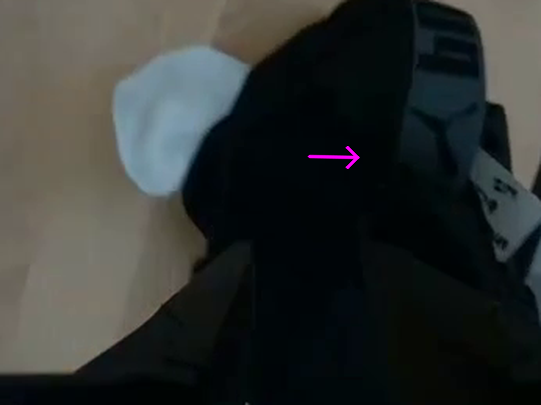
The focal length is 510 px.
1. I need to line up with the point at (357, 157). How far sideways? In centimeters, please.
For the point at (357, 157): 2.2 cm right.
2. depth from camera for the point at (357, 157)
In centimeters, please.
18.0 cm.
